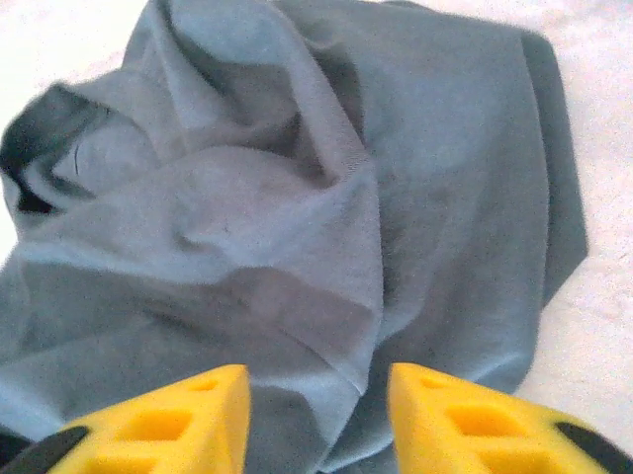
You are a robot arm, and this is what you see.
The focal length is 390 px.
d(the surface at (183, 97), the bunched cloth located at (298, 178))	7 centimetres
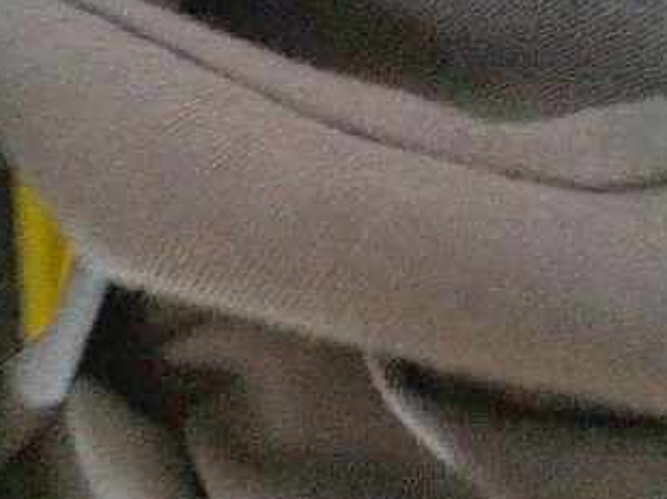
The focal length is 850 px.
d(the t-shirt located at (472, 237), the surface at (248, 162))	2 centimetres
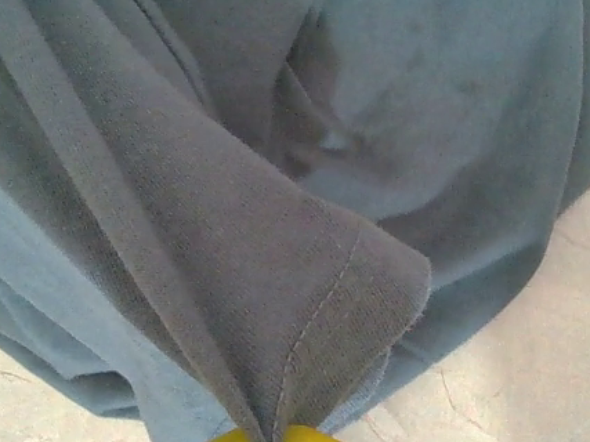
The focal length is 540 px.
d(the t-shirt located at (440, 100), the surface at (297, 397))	18 centimetres
